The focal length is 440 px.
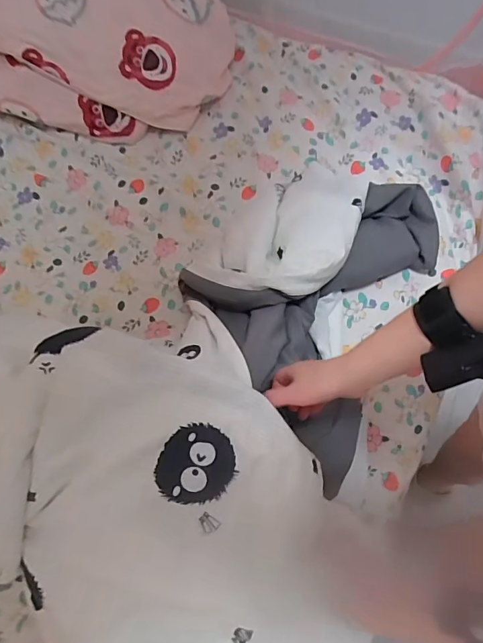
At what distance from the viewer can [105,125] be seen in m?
0.903

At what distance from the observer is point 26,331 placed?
785 millimetres

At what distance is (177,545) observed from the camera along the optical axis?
0.452 metres

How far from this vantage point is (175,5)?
3.011 ft

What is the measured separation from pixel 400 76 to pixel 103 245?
0.677 meters

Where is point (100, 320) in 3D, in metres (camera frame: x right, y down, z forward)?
(-0.239, 0.004, 0.780)

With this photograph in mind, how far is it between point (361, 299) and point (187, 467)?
43.9 centimetres

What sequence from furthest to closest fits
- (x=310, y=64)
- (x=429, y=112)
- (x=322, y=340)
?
(x=310, y=64), (x=429, y=112), (x=322, y=340)

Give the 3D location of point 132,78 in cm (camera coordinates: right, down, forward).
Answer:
(-19.6, -43.8, 87.6)

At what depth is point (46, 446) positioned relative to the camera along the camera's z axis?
44.6 cm

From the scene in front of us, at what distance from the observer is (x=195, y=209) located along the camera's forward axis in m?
0.851

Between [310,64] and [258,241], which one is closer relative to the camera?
[258,241]

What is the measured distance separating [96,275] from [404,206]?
0.550 meters

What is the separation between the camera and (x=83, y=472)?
1.449 ft

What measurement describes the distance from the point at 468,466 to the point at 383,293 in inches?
14.76

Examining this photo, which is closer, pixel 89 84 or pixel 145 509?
pixel 145 509

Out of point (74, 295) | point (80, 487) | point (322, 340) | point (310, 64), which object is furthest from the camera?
point (310, 64)

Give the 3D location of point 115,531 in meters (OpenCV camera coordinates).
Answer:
(-0.130, 0.221, 0.446)

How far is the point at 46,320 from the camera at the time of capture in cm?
78.7

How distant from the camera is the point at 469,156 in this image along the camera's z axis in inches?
33.14

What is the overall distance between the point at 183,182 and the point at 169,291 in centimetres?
22.1

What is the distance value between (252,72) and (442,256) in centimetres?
55.4
